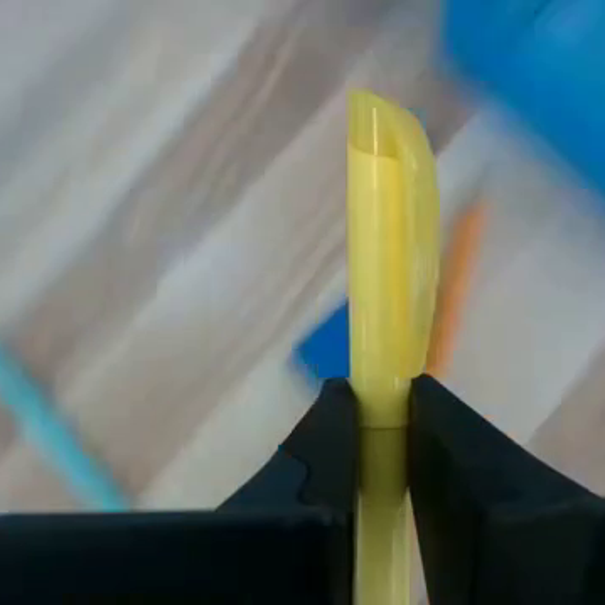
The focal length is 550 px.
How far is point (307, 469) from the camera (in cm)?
6.8
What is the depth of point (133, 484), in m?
0.182
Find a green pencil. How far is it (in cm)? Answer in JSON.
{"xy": [41, 428], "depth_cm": 18.3}
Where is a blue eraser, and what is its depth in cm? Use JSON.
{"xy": [319, 344], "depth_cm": 18.8}
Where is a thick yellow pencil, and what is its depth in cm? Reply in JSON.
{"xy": [388, 253], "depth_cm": 9.2}
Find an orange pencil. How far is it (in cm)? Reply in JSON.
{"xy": [455, 290], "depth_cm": 19.4}
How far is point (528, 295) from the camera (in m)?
0.194
